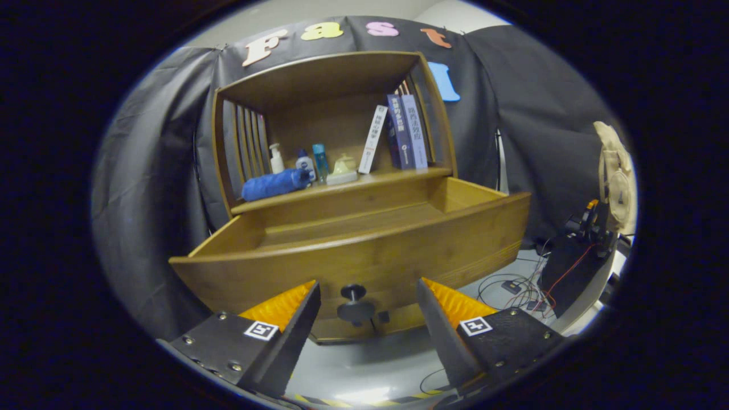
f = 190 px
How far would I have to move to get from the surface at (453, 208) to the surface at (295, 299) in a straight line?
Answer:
~15.2 inches
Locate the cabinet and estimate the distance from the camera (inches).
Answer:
(330, 74), 15.4 inches
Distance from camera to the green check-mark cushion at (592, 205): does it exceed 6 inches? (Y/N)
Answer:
Green check-mark cushion not found
